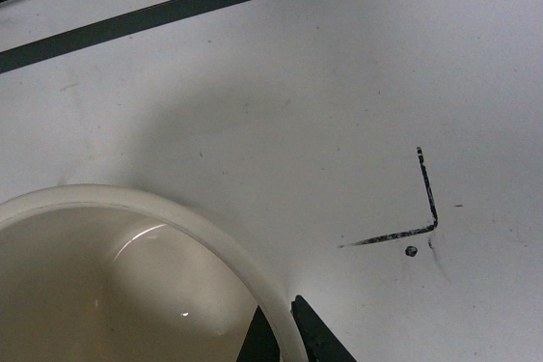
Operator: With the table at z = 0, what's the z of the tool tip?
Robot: I'd estimate 7.1 centimetres.
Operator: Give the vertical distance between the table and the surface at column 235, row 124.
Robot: Its height is 0.0 centimetres.
